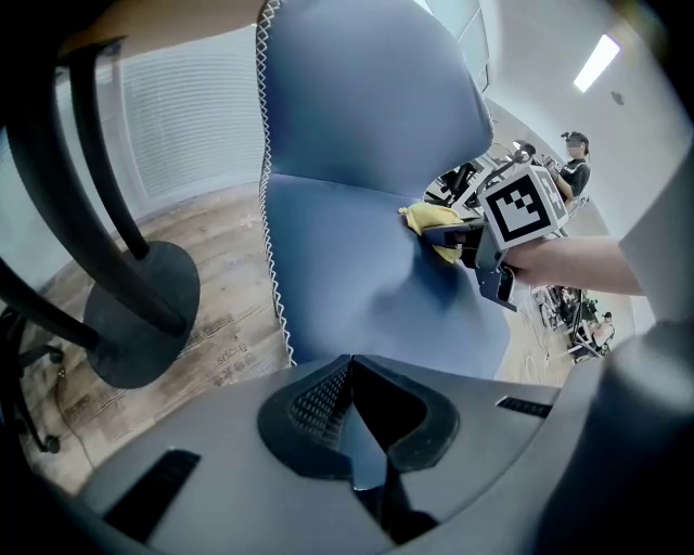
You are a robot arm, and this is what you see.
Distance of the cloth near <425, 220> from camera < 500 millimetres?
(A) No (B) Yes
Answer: B
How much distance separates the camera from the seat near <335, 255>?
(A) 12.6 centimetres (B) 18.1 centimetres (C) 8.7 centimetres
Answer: B
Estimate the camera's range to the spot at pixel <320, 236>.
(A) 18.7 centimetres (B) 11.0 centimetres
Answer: A
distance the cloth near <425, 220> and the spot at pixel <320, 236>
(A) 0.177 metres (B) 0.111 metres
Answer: A
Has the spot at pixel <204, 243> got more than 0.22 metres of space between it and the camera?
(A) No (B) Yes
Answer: B
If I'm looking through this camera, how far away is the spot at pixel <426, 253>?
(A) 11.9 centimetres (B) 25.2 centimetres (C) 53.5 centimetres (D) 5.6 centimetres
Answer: B
